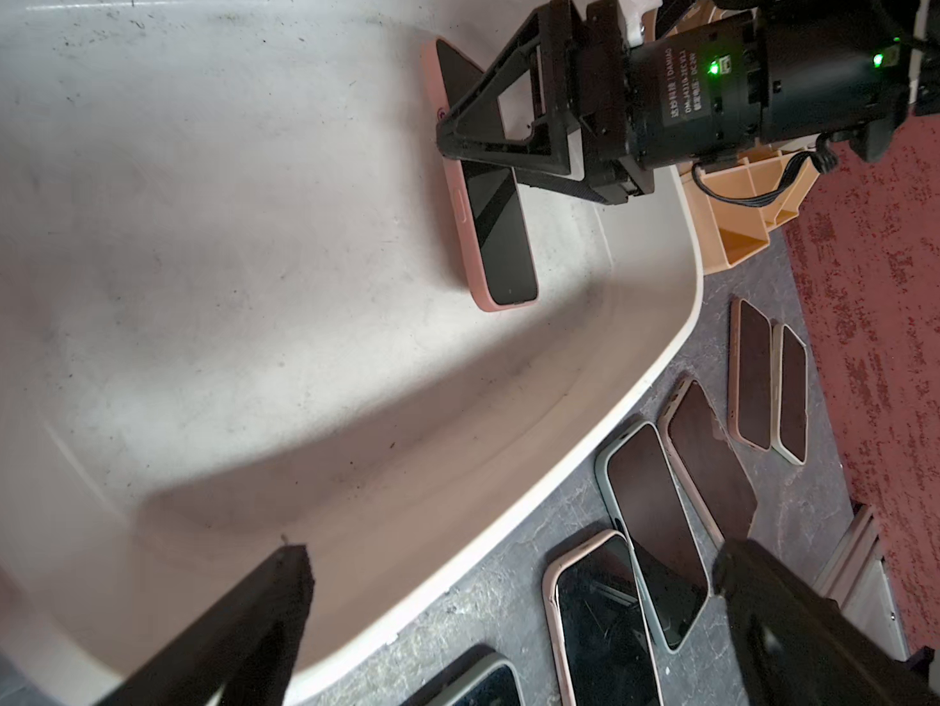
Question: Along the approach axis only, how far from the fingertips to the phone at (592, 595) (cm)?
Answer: Roughly 11.1 centimetres ahead of the tips.

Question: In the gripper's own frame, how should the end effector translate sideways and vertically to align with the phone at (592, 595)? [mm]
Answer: Move 49 millimetres to the right and 189 millimetres down.

